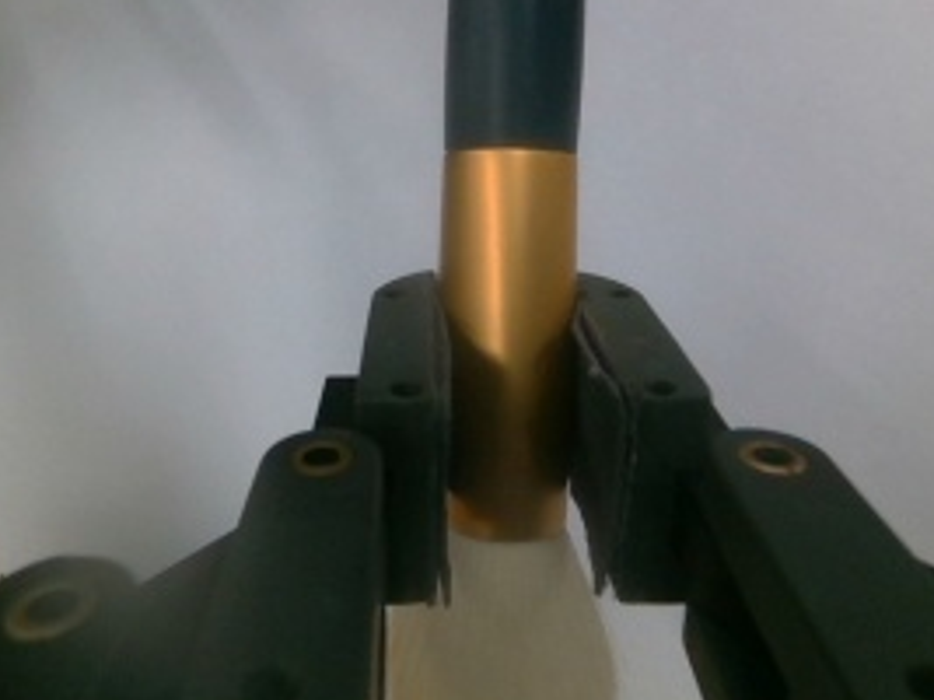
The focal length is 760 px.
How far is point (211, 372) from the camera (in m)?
0.222
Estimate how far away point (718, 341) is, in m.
0.203
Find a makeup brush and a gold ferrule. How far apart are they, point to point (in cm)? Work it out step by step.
Makeup brush: pixel (508, 649), depth ≈ 14.9 cm
Gold ferrule: pixel (508, 253), depth ≈ 7.9 cm
Difference in the image plane ≈ 7.5 cm
Depth difference = 14.9 − 7.9 = 7.0 cm
Total distance = √(difference in the image plane² + depth difference²) = √(7.5² + 7.0²) = 10.3 cm
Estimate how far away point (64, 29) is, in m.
0.319
